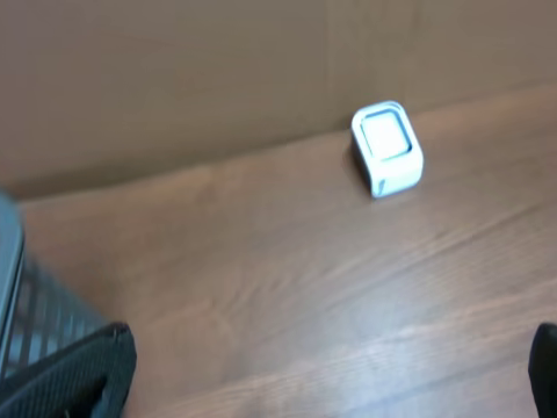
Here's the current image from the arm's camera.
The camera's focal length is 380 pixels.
**Question:** Relative to the TCP, is the grey basket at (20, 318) off to the right?
**Answer:** No.

**Question:** Distance from the jaw tips to the grey basket along the approach axis?
**Answer:** 14.5 centimeters.

